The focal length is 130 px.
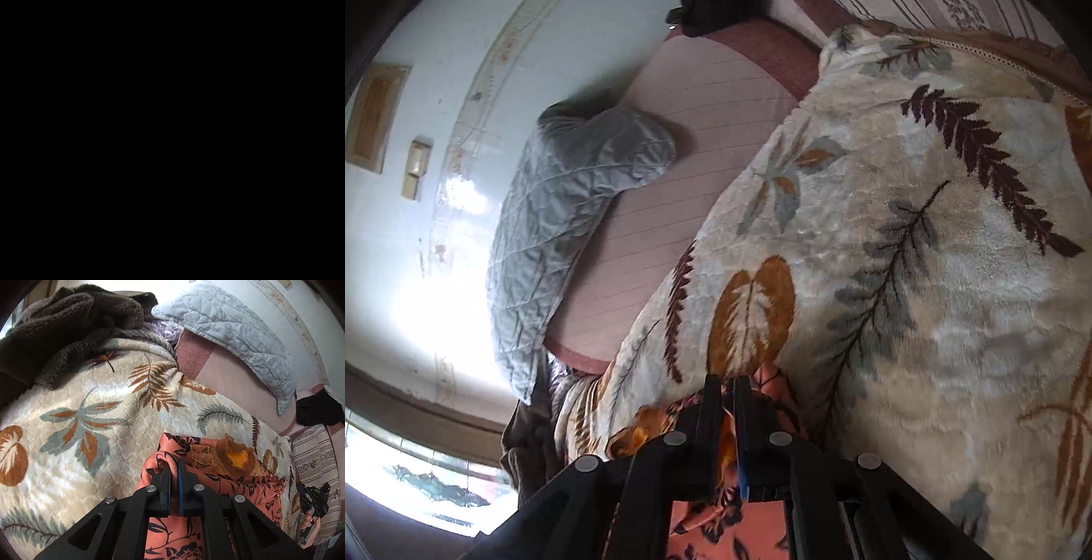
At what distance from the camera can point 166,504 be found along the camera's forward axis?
0.219ft

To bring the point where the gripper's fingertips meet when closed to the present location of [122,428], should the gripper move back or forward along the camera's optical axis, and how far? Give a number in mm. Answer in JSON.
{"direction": "forward", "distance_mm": 72}

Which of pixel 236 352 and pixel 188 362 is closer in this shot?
pixel 236 352

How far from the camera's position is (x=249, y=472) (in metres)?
0.293

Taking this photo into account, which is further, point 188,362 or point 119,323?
point 188,362

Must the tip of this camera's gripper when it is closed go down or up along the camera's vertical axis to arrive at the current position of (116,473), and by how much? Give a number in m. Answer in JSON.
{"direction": "down", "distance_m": 0.029}

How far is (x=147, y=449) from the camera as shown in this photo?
220 millimetres

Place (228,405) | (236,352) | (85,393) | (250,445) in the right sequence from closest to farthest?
(85,393)
(236,352)
(250,445)
(228,405)

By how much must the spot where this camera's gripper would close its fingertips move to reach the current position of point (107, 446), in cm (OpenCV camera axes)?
(-9.5, -0.8, 4.7)

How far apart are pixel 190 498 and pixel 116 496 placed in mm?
130

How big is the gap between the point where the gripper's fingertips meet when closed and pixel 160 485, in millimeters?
49

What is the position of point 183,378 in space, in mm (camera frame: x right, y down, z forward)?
(35, -148, 376)

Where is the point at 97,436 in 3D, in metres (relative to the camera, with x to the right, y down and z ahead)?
(-0.113, 0.013, 0.179)

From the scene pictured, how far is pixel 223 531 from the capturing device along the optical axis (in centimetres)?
4.2

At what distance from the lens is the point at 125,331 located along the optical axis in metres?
0.280

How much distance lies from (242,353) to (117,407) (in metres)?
0.347

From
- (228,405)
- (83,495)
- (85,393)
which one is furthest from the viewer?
(228,405)

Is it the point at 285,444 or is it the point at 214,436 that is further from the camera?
the point at 285,444

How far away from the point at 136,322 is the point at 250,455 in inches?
19.33

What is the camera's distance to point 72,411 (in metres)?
0.178

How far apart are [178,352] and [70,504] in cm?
47.6

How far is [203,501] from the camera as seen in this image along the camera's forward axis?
6.4 centimetres

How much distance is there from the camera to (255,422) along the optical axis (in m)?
0.471

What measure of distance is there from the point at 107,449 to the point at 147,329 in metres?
0.367

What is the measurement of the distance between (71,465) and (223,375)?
47.0 centimetres

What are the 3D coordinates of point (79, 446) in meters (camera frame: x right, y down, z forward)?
(-0.138, 0.027, 0.160)

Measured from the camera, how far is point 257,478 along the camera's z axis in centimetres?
29.0
